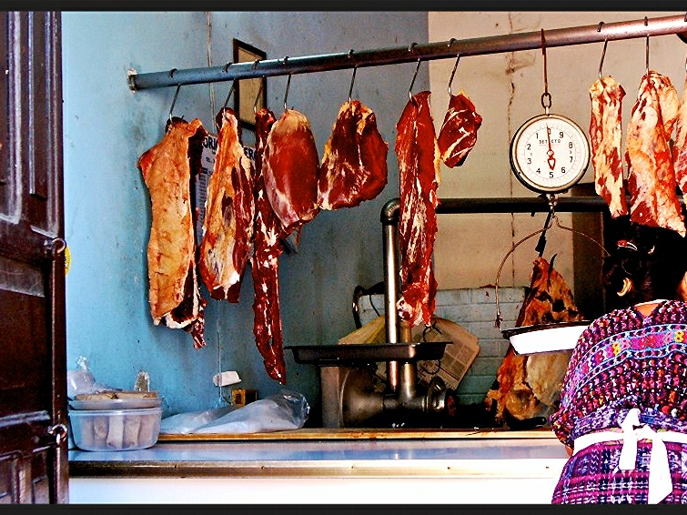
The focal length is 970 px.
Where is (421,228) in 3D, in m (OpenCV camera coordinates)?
(0.33, -0.12, 4.15)

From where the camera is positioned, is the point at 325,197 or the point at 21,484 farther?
the point at 325,197

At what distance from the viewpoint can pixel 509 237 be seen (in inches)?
269

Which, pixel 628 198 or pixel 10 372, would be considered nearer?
pixel 10 372

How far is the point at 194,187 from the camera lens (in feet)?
14.4

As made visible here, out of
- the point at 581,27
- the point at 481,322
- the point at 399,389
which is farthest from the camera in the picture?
the point at 481,322

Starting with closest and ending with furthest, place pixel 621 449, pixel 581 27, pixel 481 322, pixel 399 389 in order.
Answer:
pixel 621 449, pixel 581 27, pixel 399 389, pixel 481 322

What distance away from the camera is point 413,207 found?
4.18 metres

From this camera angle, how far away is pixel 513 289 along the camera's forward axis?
5.72 meters

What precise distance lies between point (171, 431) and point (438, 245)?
11.2 feet

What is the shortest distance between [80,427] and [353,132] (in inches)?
67.5

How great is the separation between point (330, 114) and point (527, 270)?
6.01 ft

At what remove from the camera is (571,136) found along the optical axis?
4269 millimetres

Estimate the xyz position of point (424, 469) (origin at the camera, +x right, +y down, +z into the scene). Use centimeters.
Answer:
(26, 67, 307)

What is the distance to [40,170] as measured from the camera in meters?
2.74

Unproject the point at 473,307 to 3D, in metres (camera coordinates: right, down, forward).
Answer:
(0.79, 0.30, 5.86)

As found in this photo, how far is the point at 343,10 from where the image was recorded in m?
6.26

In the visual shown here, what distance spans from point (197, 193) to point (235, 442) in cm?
121

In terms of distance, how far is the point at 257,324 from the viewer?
171 inches

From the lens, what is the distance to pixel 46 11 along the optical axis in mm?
2842

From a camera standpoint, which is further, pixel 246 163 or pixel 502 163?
pixel 502 163

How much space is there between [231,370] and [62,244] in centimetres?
221

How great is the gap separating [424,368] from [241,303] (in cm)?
127
